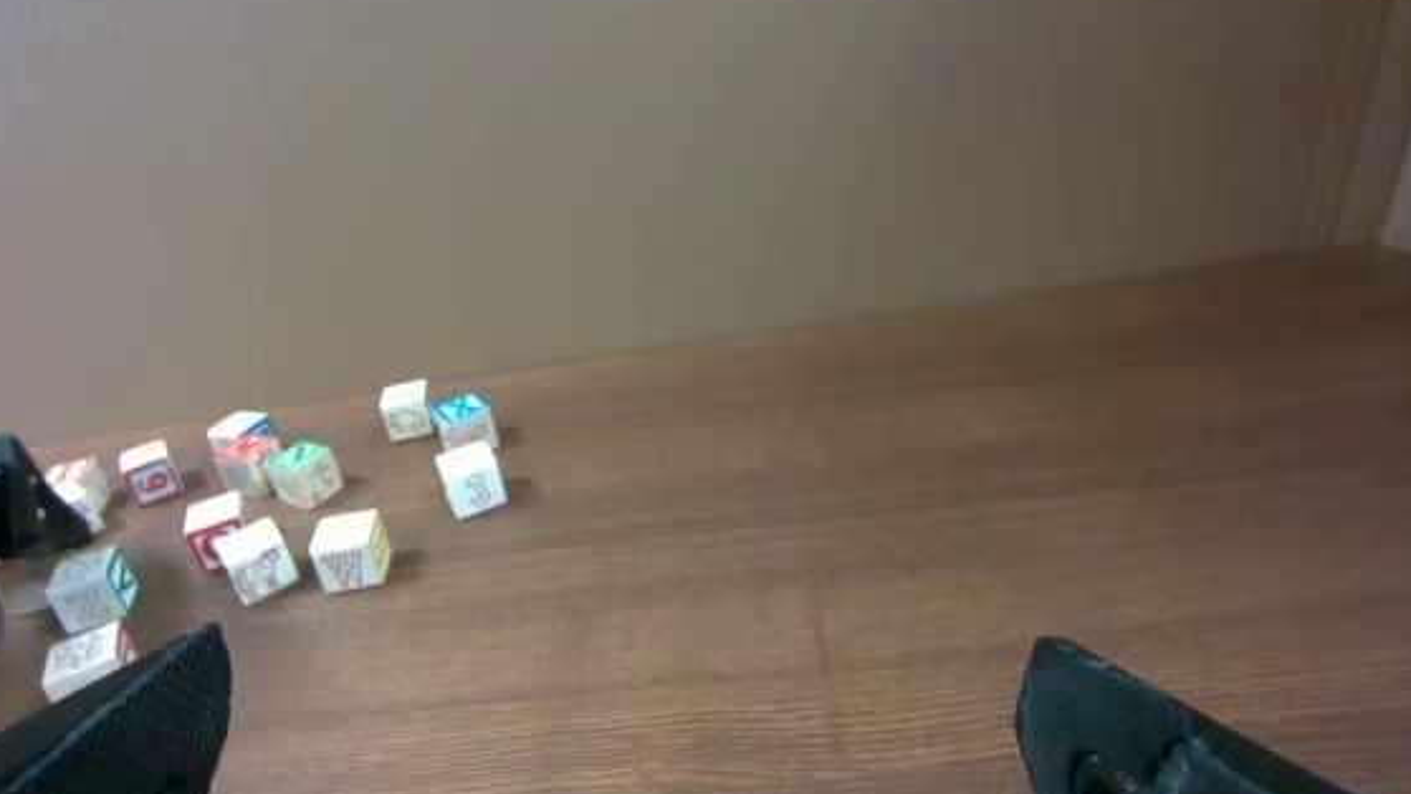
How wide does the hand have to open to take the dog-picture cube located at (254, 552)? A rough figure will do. Roughly 3 cm.
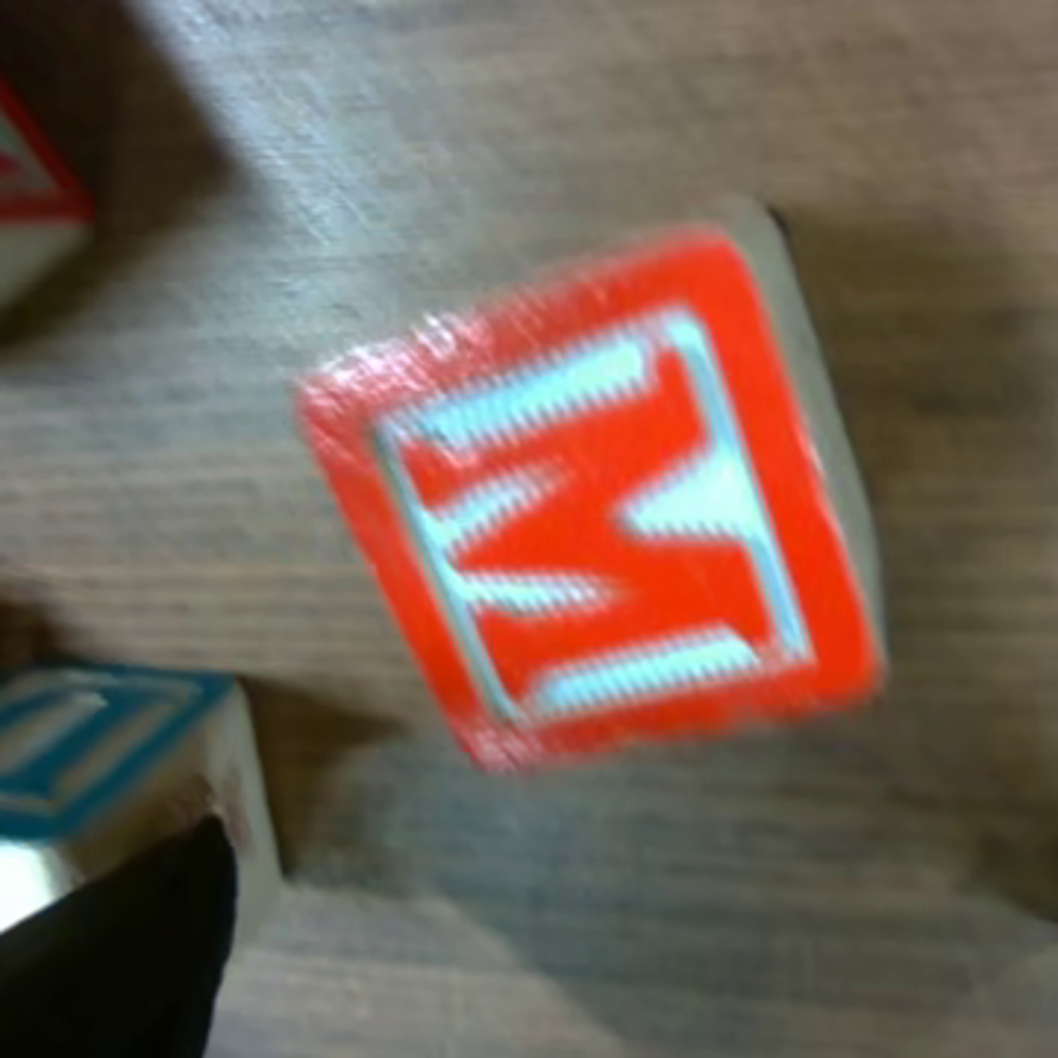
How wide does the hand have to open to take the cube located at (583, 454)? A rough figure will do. Roughly 3 cm.
